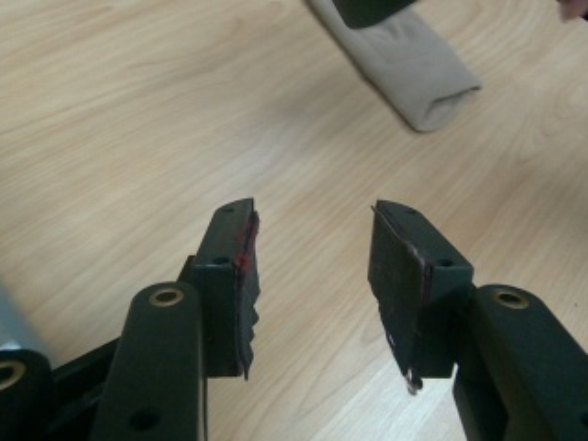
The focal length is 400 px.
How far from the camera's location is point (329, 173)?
253mm

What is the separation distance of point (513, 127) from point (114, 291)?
30.6 centimetres

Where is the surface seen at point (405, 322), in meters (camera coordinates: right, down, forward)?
(0.023, 0.021, 0.084)

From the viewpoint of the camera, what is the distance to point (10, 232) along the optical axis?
191mm

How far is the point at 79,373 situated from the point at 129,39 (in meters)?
0.268

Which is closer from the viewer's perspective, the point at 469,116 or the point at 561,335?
the point at 561,335

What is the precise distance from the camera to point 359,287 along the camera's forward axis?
8.70 inches

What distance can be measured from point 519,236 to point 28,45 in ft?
1.124

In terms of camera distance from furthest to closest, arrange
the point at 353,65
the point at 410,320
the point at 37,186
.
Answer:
the point at 353,65
the point at 37,186
the point at 410,320

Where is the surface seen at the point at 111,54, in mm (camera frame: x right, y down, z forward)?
(-123, -112, 260)

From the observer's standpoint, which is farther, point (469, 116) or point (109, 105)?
point (469, 116)

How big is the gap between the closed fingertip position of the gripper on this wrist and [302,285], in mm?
105

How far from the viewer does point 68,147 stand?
220 millimetres

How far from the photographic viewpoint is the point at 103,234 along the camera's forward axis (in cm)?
20.2

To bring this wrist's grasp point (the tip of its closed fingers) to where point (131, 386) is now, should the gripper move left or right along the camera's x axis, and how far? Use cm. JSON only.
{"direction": "left", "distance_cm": 2.7}

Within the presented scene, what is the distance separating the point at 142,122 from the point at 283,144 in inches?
3.49

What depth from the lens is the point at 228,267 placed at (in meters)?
0.075

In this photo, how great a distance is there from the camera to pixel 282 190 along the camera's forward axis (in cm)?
24.0

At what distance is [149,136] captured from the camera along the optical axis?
0.236 metres

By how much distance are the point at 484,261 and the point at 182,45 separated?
0.248 meters

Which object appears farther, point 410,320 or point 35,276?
point 35,276

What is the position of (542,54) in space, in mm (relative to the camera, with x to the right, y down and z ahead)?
(228, -153, 373)

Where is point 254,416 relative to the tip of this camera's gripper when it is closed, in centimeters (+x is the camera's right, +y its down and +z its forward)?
(-2.3, 8.2, 6.6)

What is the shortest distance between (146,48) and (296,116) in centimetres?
11.5

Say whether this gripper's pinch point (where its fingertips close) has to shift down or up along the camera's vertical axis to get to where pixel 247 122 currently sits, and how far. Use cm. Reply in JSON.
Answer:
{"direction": "up", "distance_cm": 7.1}

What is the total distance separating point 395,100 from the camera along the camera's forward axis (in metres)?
0.291

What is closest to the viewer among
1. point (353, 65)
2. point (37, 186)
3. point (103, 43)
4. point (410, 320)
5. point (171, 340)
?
point (171, 340)
